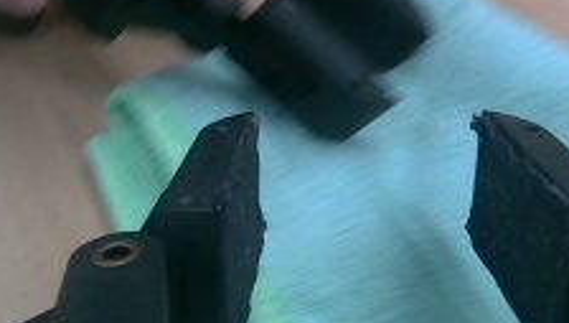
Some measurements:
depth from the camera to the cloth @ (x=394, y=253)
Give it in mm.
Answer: 136 mm.
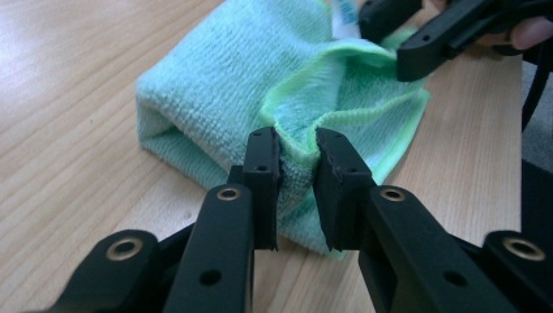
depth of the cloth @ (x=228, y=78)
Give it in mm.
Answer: 111 mm.
